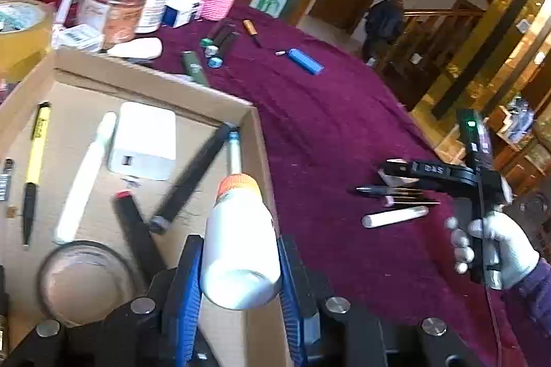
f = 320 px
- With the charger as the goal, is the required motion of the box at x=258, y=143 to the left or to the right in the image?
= left
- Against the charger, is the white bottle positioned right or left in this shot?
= right
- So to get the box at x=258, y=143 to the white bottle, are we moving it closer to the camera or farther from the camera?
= closer
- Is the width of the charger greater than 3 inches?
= no
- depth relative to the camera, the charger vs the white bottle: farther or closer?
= farther
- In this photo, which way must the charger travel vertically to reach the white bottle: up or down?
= down
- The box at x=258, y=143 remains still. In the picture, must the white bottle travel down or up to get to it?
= up
